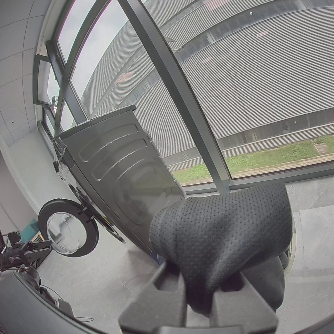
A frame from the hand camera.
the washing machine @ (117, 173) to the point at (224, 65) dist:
81 cm.
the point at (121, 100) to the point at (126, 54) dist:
42 cm.
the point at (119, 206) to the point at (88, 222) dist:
52 cm.
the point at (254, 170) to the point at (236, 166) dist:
14 cm.
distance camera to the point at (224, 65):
61 cm.
